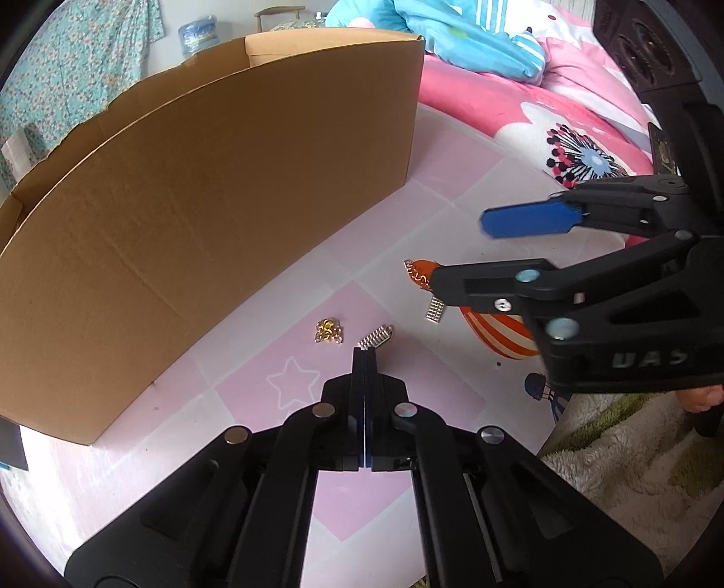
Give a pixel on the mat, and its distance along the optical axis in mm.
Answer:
(294, 394), 119 mm

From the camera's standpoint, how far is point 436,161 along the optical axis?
21.6 centimetres

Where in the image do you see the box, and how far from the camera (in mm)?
[204, 190], 82 mm

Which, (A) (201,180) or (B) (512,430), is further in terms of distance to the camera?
(B) (512,430)

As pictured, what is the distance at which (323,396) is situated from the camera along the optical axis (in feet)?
0.282

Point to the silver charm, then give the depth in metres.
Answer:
(376, 337), 0.135 metres

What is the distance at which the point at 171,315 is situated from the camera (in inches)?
4.07

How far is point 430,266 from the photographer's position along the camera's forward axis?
15.8 cm

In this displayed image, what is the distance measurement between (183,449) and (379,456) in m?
0.104

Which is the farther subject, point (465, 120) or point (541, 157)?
point (465, 120)

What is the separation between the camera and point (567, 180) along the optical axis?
224 mm

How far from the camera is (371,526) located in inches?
3.40

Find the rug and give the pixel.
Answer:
[634, 452]

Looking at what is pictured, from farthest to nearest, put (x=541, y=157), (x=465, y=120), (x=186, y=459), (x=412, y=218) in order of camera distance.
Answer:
(x=465, y=120) → (x=541, y=157) → (x=412, y=218) → (x=186, y=459)

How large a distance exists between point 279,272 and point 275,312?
0.025 meters

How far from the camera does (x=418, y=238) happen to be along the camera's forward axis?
0.170 m

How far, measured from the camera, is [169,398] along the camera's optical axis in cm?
11.1

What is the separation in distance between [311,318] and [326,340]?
14 millimetres

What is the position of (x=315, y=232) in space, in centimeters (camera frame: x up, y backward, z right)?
(3.1, -15.3, -2.8)

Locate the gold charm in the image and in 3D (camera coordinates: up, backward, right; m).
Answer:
(328,331), at (-0.022, -0.135, -0.017)

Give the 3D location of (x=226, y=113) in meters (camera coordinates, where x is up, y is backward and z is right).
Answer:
(0.056, -0.068, -0.044)

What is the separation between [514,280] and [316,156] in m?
0.096
